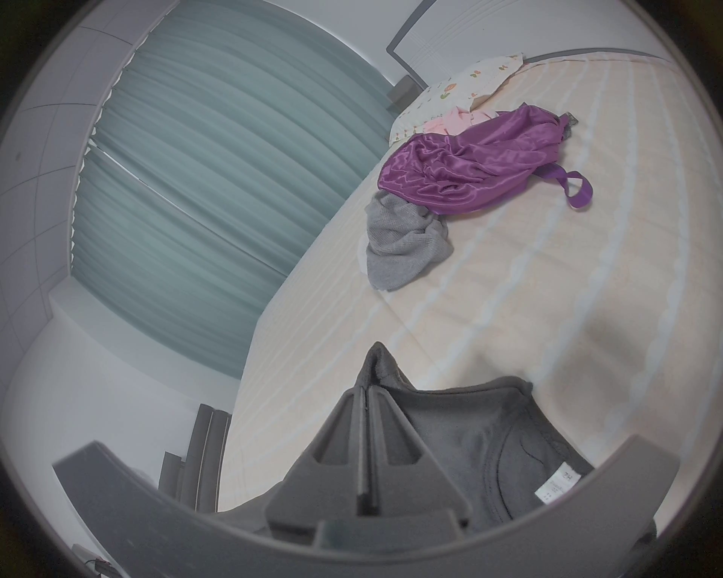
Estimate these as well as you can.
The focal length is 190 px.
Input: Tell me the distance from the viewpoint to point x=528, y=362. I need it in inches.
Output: 5.1
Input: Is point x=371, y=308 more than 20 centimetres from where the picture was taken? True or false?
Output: True
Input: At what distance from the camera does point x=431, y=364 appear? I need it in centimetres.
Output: 20.4
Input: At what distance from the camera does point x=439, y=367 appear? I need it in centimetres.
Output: 19.5
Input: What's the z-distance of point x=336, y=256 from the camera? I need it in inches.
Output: 24.7
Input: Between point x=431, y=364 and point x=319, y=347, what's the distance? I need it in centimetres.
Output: 26.9
